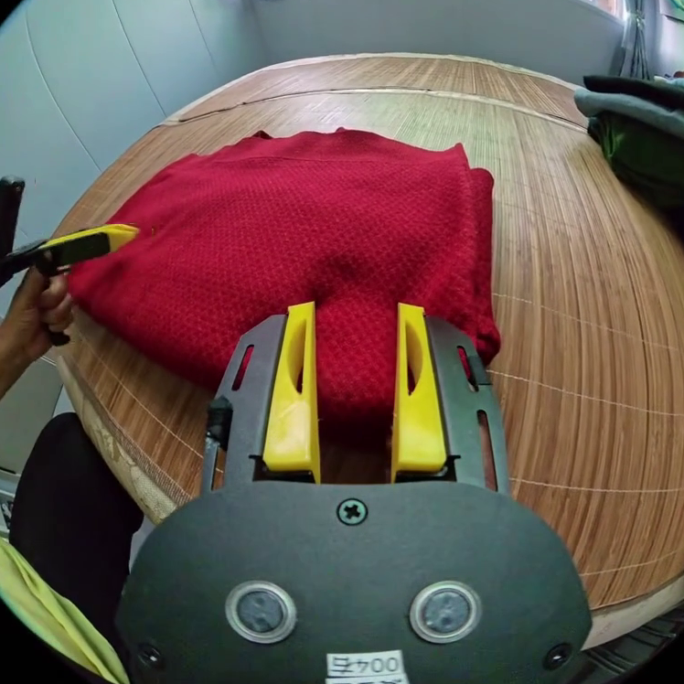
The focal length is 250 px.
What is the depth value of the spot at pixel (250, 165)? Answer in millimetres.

309 millimetres

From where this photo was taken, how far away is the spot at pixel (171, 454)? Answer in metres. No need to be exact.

0.20 metres

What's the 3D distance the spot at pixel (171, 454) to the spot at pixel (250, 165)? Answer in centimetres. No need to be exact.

38 centimetres

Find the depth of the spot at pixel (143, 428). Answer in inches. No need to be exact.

8 inches

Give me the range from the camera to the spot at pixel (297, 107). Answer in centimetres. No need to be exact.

48 centimetres

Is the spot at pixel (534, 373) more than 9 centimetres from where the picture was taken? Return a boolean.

true

